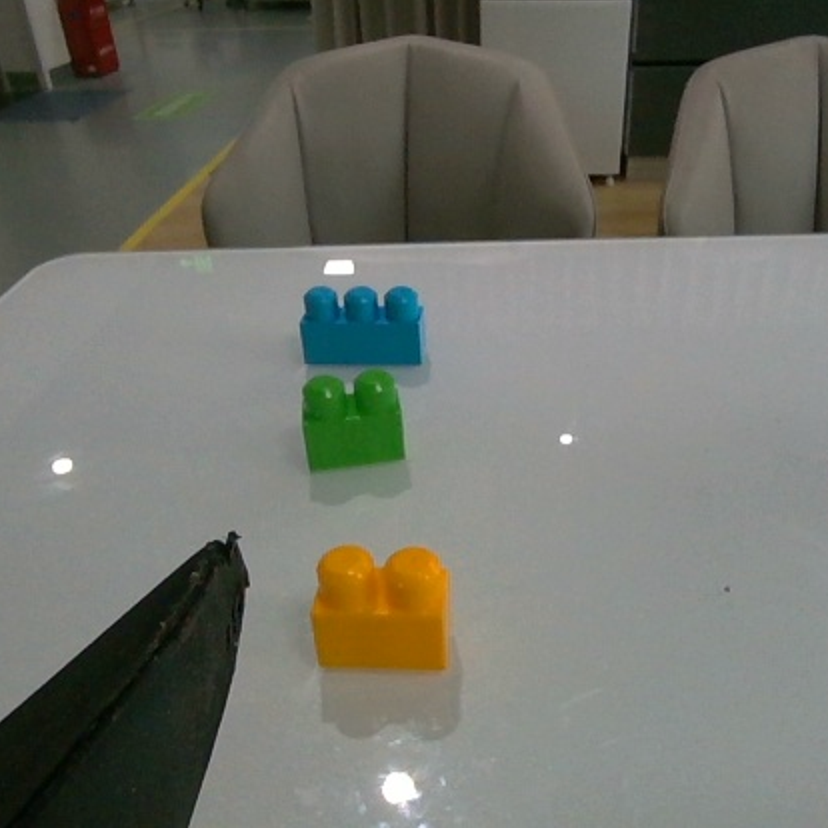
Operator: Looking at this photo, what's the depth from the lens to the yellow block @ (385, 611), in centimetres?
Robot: Around 36.8cm.
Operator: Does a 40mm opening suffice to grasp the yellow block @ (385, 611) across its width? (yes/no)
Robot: no
